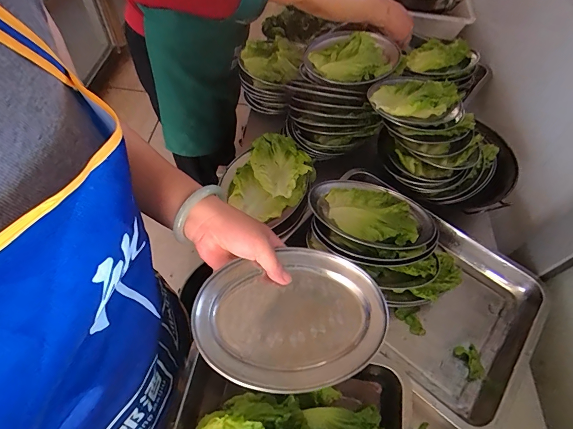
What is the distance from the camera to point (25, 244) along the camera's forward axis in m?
0.173

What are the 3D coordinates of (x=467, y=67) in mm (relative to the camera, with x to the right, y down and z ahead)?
(423, -346, 822)

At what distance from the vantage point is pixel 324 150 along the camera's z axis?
2.191 ft

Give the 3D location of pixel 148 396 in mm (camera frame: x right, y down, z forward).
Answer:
(-135, 178, 342)

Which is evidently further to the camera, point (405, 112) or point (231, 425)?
point (405, 112)

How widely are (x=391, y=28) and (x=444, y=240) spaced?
472 mm

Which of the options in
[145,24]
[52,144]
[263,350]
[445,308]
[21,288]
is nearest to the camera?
[21,288]

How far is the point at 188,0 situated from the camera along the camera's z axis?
28.28 inches

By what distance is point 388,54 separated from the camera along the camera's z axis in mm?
713

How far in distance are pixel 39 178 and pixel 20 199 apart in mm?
16

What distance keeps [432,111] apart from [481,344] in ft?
1.328

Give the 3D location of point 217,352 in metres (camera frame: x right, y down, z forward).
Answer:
(-0.069, 0.138, 0.351)

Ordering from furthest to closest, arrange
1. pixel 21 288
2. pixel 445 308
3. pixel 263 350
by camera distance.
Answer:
pixel 445 308
pixel 263 350
pixel 21 288

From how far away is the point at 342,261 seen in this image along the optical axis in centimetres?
42.4

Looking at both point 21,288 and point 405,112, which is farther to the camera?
point 405,112

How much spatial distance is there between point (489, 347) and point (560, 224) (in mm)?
265

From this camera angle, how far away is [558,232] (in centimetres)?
62.2

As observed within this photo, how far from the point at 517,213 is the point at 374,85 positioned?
1.200ft

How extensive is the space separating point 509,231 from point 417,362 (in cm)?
35.0

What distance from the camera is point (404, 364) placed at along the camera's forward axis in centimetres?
51.8

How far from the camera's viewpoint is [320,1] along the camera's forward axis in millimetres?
685

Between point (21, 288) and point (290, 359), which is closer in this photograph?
point (21, 288)

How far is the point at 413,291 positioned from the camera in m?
0.537
